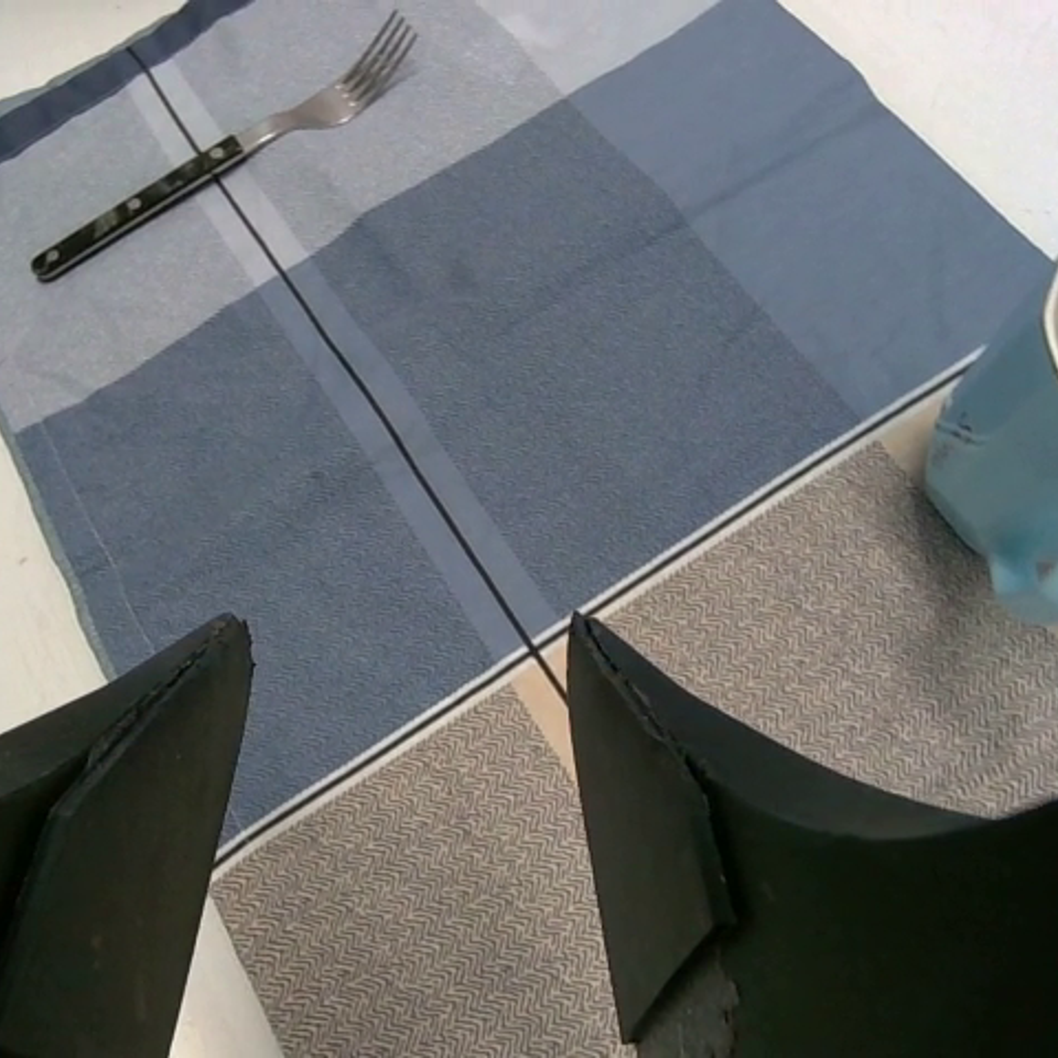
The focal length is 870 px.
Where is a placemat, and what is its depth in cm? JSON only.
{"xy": [402, 391], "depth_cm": 36.7}
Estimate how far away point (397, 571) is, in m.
0.342
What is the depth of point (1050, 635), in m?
0.305
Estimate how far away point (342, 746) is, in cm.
32.3
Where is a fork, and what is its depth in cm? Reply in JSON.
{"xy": [366, 78], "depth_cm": 42.4}
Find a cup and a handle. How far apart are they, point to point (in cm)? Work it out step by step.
Cup: pixel (1039, 452), depth ≈ 24.5 cm
Handle: pixel (170, 188), depth ≈ 41.3 cm
Gap across the image ≈ 33.5 cm
Depth gap = 41.3 - 24.5 = 16.8 cm
Straight-line distance = √(gap across the image² + depth gap²) = √(33.5² + 16.8²) = 37.5 cm
